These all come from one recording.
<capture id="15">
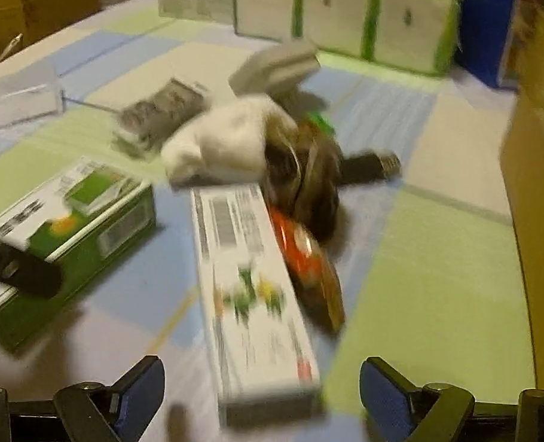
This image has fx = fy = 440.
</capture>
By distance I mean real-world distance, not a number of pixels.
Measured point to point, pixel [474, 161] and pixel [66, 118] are three hundred forty-three millimetres apart.
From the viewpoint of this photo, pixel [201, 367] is one hundred eighty-six millimetres away.
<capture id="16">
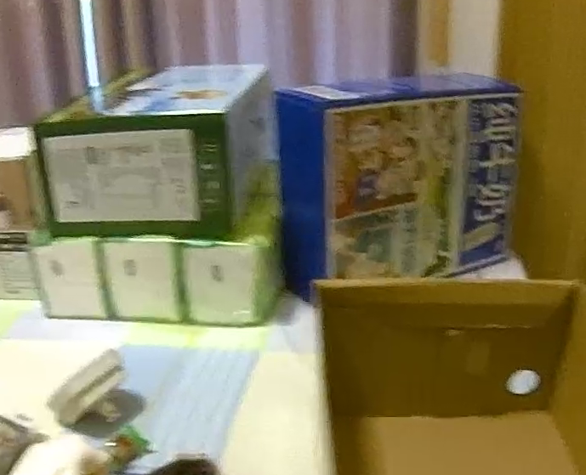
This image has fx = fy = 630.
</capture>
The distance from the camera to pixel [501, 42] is seven hundred thirty-one millimetres.
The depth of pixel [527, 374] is five hundred five millimetres.
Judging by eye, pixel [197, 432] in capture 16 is five hundred six millimetres from the camera.
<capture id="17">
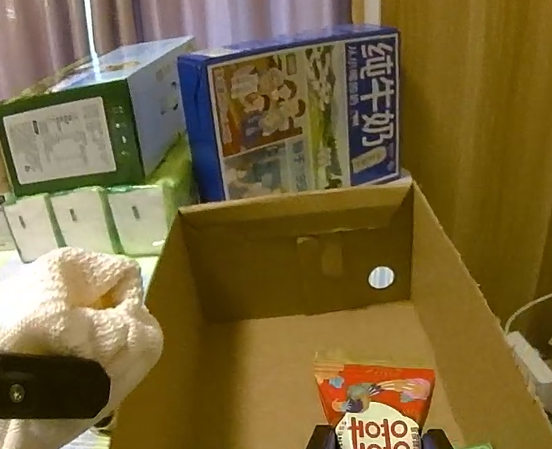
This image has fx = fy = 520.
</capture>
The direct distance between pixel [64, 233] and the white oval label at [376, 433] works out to six hundred ten millimetres.
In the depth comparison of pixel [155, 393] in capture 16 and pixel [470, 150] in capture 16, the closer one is pixel [155, 393] in capture 16.
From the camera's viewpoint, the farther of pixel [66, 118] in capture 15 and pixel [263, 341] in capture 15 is pixel [66, 118] in capture 15.
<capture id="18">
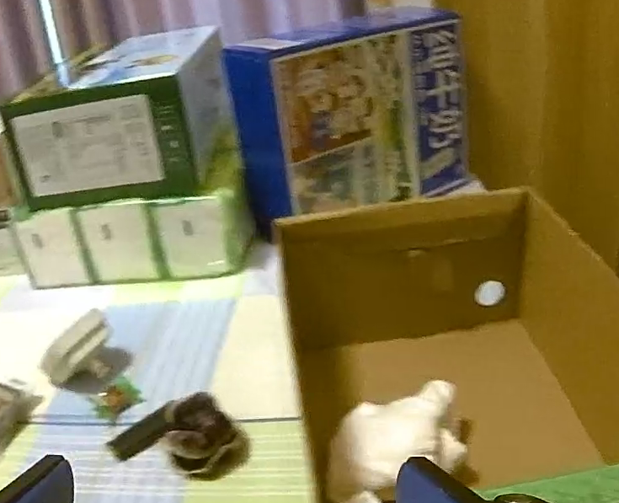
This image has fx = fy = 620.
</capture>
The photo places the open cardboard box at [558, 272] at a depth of four hundred sixty-two millimetres.
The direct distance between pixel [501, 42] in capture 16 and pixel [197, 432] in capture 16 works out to five hundred seventy-two millimetres.
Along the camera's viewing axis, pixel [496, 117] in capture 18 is eight hundred twenty-four millimetres out.
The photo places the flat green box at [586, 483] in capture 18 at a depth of three hundred twenty millimetres.
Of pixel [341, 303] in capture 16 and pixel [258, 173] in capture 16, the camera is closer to pixel [341, 303] in capture 16.
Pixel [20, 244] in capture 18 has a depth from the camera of six hundred fifty-nine millimetres.
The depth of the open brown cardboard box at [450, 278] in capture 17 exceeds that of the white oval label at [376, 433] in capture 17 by two hundred thirty-one millimetres.
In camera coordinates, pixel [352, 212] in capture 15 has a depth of two hundred seventy-five millimetres.
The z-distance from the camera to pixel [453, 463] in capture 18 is three hundred eighty-five millimetres.
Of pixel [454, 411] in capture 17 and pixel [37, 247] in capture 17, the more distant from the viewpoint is pixel [37, 247] in capture 17.
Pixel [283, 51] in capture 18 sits five hundred ninety-one millimetres from the camera.
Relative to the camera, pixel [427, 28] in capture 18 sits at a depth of six hundred eighty-eight millimetres.
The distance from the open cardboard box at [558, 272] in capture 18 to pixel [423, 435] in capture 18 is one hundred seventy-five millimetres.
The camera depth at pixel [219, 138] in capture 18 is seven hundred forty-seven millimetres.
